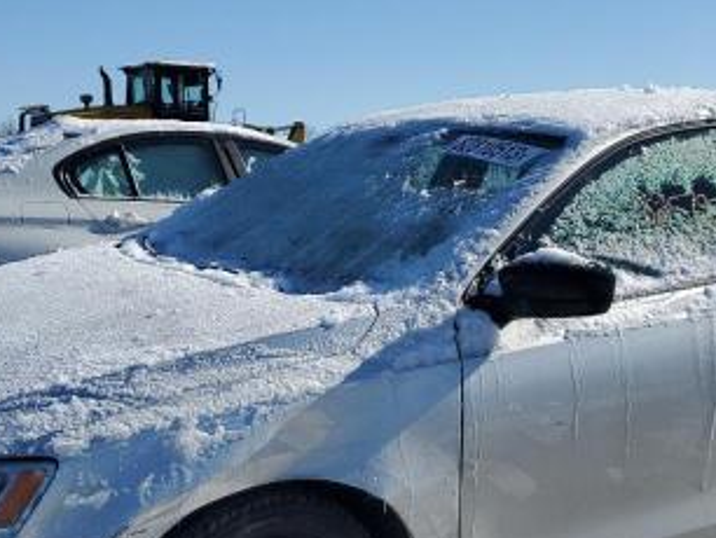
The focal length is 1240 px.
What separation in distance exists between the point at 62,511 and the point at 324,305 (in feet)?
2.72

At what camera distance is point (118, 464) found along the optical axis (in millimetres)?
2485

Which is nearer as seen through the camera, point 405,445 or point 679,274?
point 405,445

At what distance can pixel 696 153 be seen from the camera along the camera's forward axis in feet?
11.7

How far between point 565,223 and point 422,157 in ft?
1.84

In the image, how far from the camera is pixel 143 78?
21878 mm

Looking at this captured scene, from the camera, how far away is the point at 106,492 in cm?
246

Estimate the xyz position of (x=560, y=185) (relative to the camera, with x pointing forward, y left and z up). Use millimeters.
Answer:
(3228, -524, 213)

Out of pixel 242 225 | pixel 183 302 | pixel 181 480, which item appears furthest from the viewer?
pixel 242 225

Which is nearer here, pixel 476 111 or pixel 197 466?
pixel 197 466

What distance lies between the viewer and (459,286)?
9.79 feet

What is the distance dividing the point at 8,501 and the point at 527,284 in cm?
126

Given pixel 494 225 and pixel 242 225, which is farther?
pixel 242 225

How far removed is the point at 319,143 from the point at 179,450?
1.81 metres

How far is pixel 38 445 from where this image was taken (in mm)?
2461

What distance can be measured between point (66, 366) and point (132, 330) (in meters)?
0.24

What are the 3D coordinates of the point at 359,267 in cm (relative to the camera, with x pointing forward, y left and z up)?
(318, 0, 0)

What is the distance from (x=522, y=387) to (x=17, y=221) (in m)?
4.39

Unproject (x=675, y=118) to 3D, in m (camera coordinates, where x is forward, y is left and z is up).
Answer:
(3.57, -0.90, 0.43)

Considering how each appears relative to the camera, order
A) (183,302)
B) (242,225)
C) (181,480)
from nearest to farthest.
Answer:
(181,480)
(183,302)
(242,225)

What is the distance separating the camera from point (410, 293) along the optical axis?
295 centimetres

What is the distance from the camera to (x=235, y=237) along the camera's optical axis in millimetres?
3717

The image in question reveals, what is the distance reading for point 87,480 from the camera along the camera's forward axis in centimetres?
245
